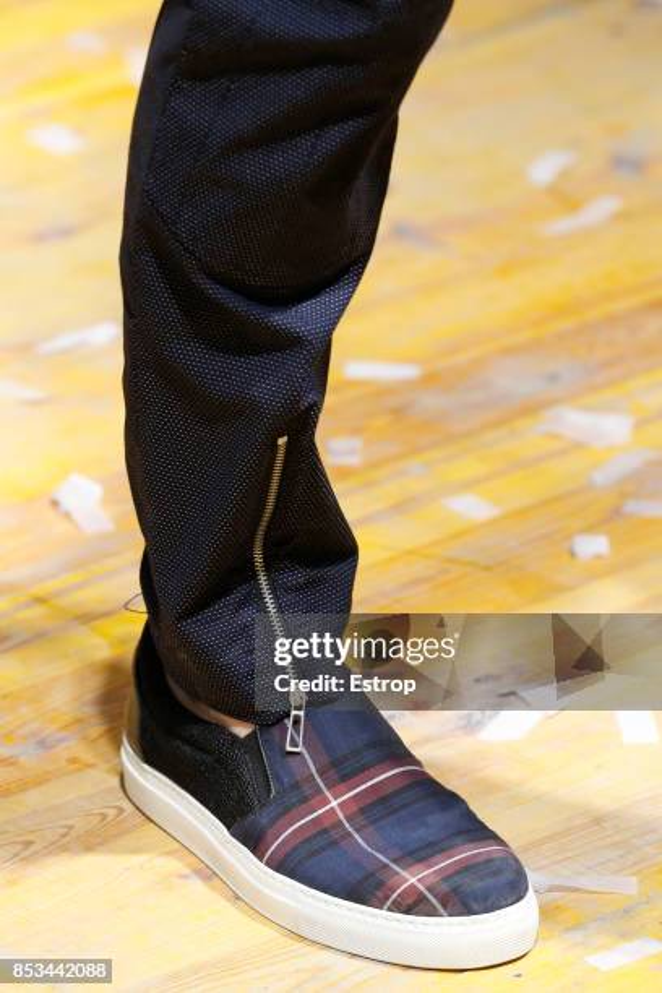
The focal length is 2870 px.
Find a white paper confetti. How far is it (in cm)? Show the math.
Pixel: (583, 883)
Endpoints: (529, 878), (638, 886)
Size in pixels = sqrt((638 - 529)^2 + (886 - 878)^2) = 109 px
Actual size ≈ 6.0 cm
Depth = focal length * actual size / size in pixels = 2870 * 6.0 / 109 = 158.0 cm
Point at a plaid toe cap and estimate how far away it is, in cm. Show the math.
Pixel: (378, 831)
Endpoints: (275, 792), (524, 889)
Size in pixels = sqrt((524 - 275)^2 + (889 - 792)^2) = 267 px
Actual size ≈ 14.4 cm
Depth = focal length * actual size / size in pixels = 2870 * 14.4 / 267 = 154.8 cm
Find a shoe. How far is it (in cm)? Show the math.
Pixel: (330, 829)
Endpoints: (128, 722), (534, 937)
Size in pixels = sqrt((534 - 128)^2 + (937 - 722)^2) = 459 px
Actual size ≈ 24.8 cm
Depth = focal length * actual size / size in pixels = 2870 * 24.8 / 459 = 155.1 cm
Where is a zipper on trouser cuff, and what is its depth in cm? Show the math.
Pixel: (270, 597)
Endpoints: (276, 442), (292, 750)
Size in pixels = sqrt((292 - 276)^2 + (750 - 442)^2) = 308 px
Actual size ≈ 16.8 cm
Depth = focal length * actual size / size in pixels = 2870 * 16.8 / 308 = 156.5 cm
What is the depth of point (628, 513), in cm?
189.9
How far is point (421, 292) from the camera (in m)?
2.168
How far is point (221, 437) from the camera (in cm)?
148.8
